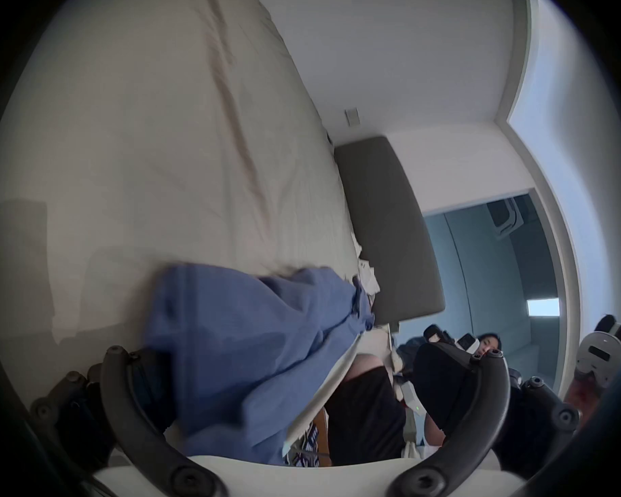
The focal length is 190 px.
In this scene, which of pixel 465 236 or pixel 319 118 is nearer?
pixel 319 118

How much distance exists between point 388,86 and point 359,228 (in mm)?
1118

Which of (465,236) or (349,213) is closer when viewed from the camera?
(349,213)

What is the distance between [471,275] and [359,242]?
13.422 feet

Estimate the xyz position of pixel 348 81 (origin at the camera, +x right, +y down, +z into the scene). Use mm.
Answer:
(270, -1160, 1001)

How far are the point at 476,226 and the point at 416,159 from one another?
13.446 ft

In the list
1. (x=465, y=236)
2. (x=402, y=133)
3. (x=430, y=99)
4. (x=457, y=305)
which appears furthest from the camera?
(x=465, y=236)

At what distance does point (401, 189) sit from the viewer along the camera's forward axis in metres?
1.254

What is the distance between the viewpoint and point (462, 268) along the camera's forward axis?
357.6 centimetres

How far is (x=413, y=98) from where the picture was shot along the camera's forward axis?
1.101m

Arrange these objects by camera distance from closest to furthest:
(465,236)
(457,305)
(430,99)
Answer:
(430,99) < (457,305) < (465,236)

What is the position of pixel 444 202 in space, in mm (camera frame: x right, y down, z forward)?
(981, -335, 1172)

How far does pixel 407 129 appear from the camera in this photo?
4.657 ft

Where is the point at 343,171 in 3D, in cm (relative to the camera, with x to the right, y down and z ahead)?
(26.9, -61.9, 145.6)

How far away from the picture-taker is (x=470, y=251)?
361.0 centimetres

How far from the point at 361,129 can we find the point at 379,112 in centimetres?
22.8

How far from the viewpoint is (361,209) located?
131.4 cm

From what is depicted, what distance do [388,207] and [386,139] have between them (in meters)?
0.697

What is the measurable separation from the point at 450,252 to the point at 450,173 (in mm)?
3480

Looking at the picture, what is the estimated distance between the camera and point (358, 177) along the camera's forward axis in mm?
1396

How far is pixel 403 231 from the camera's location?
117.2 centimetres

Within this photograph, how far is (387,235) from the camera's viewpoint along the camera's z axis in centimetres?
120.3

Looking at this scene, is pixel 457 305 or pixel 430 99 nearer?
pixel 430 99
